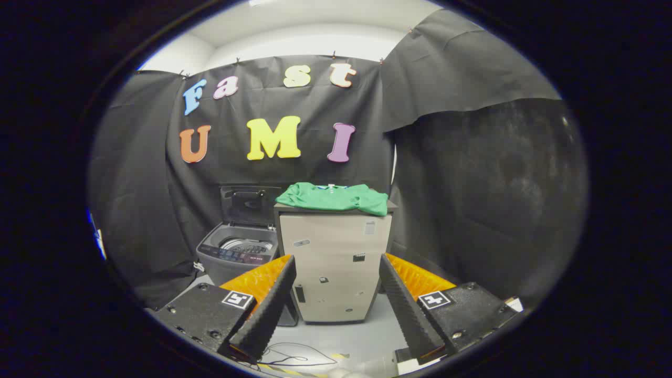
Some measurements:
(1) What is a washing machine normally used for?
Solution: It is normally used for washing clothes.
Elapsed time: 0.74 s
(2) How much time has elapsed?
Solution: The elapsed time is 0.74 s.
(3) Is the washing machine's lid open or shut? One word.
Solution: Open
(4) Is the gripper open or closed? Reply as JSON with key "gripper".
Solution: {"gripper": "open"}
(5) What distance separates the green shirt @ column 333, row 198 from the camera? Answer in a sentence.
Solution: The scene depth at the green shirt @ column 333, row 198 is 56.1 centimeters.
